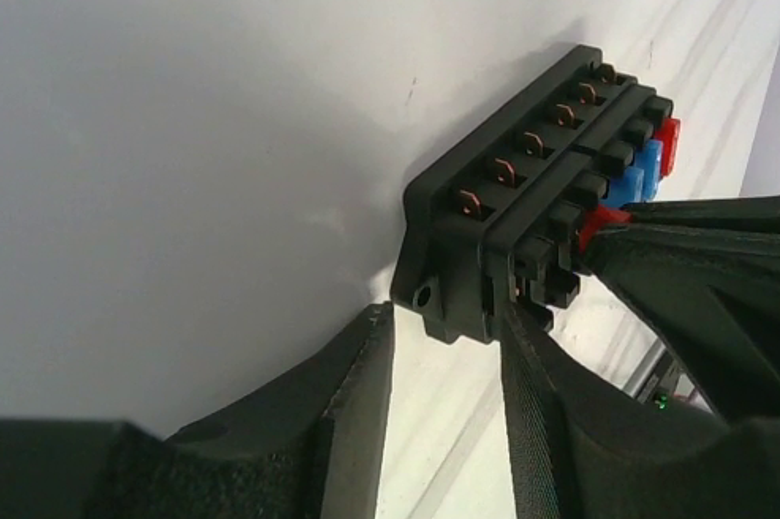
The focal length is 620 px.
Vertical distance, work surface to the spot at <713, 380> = 7.3 centimeters
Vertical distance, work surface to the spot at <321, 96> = 0.0 centimeters
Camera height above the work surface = 8.4 centimeters
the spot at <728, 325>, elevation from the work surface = 7.3 centimeters
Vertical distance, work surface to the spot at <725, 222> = 6.4 centimeters
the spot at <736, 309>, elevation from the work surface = 7.4 centimeters
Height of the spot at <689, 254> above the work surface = 6.1 centimeters
